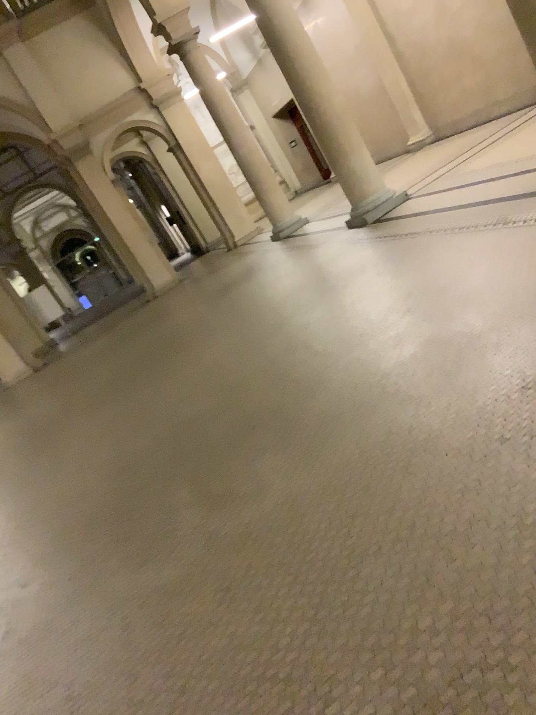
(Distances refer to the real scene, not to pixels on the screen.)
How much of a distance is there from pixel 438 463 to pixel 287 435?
1.18 m

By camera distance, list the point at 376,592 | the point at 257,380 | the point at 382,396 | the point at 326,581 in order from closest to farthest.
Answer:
1. the point at 376,592
2. the point at 326,581
3. the point at 382,396
4. the point at 257,380

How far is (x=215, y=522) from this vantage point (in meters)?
2.97

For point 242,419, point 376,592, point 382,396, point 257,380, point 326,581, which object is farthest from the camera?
point 257,380

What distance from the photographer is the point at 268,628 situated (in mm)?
2072

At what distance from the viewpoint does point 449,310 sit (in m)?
3.83

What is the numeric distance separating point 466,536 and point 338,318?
10.1 ft

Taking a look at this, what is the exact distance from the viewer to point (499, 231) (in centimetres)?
473

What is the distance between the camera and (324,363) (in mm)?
4203

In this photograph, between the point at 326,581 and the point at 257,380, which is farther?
the point at 257,380

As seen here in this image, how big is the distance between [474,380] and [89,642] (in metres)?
2.11

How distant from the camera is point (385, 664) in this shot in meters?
1.69

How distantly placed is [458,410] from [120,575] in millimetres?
1847

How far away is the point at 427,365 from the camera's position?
327cm

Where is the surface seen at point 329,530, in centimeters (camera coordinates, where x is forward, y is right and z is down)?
(239, 25, 73)

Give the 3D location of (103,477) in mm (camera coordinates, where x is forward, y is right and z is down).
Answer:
(4648, -1274, 997)

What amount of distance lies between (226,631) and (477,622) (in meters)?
0.94

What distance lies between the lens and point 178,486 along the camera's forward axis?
3.66 metres

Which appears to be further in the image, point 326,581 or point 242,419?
point 242,419

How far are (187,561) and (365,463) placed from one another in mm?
948

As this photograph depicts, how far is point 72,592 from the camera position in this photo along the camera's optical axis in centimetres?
310

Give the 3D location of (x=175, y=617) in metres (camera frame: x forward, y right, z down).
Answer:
(2.41, -0.37, 1.08)
